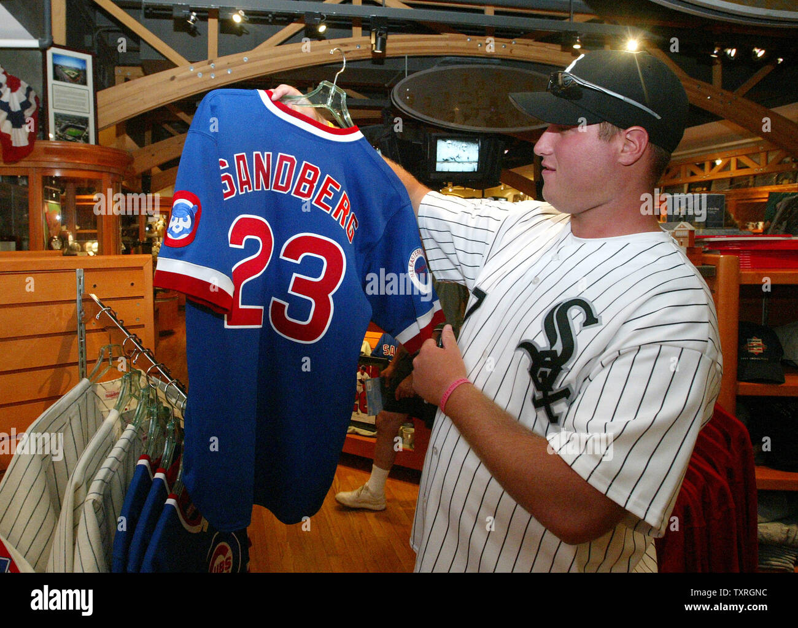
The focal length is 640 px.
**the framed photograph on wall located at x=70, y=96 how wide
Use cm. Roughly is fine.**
Maybe 23 centimeters.

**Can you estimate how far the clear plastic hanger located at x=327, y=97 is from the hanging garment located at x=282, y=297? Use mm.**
About 387 millimeters apart.

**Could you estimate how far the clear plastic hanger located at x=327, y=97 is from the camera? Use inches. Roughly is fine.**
Around 47 inches.

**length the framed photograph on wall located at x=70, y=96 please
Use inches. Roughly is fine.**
Somewhere around 18 inches.

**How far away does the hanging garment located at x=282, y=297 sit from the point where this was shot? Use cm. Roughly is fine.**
Estimated at 112 centimeters.

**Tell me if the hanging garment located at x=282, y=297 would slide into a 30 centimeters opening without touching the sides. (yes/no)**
No.

